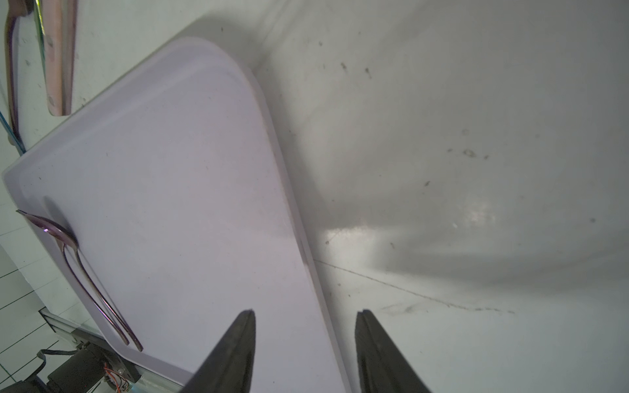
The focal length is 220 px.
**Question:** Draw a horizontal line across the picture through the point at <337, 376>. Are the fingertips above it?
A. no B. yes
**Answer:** B. yes

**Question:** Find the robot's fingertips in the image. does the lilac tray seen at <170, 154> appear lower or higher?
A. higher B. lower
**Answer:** A. higher

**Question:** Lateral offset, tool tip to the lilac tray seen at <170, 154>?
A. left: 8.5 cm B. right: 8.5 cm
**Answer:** A. left: 8.5 cm

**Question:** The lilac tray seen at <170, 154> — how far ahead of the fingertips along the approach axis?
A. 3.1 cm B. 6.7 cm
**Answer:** B. 6.7 cm

